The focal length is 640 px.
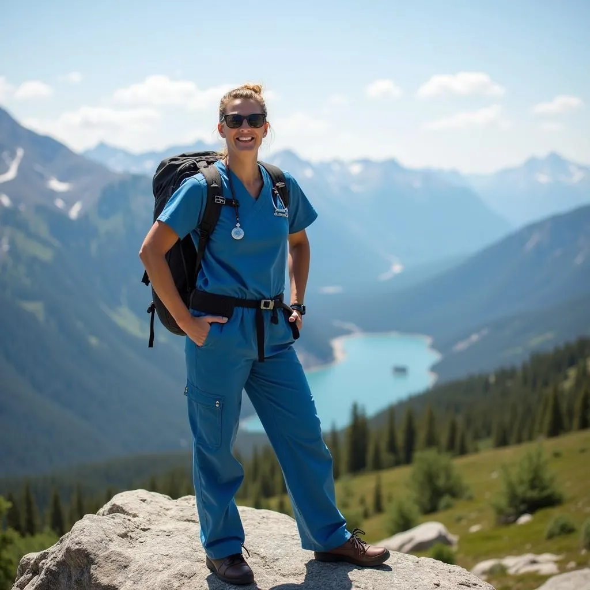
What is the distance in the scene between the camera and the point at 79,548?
284 inches

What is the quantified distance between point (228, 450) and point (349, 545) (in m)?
1.78

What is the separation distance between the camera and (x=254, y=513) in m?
9.66

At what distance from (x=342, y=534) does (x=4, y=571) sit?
4207 centimetres

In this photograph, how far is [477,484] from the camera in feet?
235

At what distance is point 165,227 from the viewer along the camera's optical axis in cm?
608

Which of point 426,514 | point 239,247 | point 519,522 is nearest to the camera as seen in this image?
point 239,247

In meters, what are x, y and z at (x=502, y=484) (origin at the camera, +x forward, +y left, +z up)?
(43.53, -14.18, -12.92)

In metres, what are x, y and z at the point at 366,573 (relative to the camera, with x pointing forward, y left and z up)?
(6.94, -0.77, -3.03)

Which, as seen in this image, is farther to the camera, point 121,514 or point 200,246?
point 121,514

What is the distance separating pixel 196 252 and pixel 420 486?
6353 centimetres

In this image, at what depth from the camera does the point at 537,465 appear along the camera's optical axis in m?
41.3

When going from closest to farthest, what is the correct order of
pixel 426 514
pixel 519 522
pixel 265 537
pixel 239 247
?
pixel 239 247 → pixel 265 537 → pixel 519 522 → pixel 426 514

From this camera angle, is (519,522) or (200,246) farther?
(519,522)

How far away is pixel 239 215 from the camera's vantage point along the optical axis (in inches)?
252

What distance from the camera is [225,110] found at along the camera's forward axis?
21.5ft

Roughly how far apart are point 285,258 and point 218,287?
0.88 m

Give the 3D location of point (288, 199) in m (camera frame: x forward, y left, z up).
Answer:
(7.05, 0.07, 1.05)

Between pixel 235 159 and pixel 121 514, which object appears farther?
pixel 121 514

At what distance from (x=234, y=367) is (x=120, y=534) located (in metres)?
2.98

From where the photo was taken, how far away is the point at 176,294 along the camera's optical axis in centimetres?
618

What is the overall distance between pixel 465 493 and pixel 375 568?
61506 mm

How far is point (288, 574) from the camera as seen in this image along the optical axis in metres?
6.99
